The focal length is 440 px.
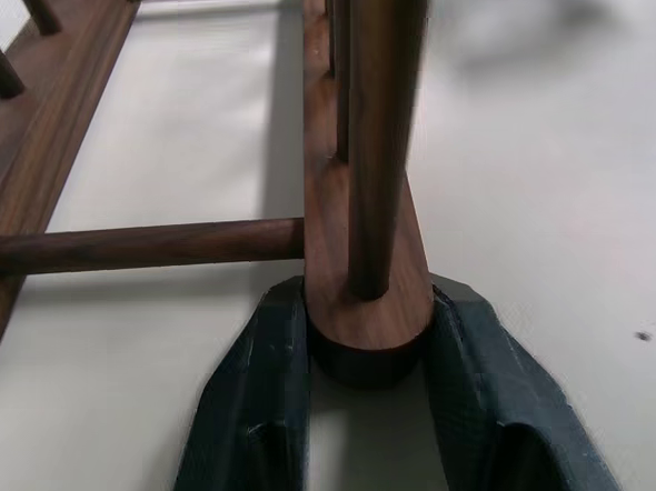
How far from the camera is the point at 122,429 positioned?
89 millimetres

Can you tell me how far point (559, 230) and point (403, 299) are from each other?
59mm

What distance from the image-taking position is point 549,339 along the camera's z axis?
0.096 metres

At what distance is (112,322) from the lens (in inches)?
4.10

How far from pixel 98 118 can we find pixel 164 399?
11.3 cm

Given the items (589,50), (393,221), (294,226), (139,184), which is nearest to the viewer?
(393,221)

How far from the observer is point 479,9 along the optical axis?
0.606 feet

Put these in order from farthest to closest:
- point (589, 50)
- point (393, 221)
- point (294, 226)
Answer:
1. point (589, 50)
2. point (294, 226)
3. point (393, 221)

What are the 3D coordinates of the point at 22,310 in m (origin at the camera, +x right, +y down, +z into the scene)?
(-0.077, 0.017, 0.109)

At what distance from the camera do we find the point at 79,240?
10.0cm

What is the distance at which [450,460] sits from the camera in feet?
0.233

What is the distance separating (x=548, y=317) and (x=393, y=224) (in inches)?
2.12

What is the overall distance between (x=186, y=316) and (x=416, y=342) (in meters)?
0.056

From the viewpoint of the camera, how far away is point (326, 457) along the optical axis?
0.083m

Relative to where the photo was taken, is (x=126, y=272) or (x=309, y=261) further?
(x=126, y=272)

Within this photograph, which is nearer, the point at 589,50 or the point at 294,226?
the point at 294,226

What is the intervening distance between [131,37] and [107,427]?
0.557ft

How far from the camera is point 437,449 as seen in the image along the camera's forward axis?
0.083m

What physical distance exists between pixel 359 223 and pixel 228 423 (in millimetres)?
35

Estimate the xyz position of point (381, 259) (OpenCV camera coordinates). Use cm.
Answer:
(0.9, 0.2, 7.4)

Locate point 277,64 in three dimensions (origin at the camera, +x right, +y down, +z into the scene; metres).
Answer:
(-0.020, -0.070, 0.170)

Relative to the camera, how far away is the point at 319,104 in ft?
0.402
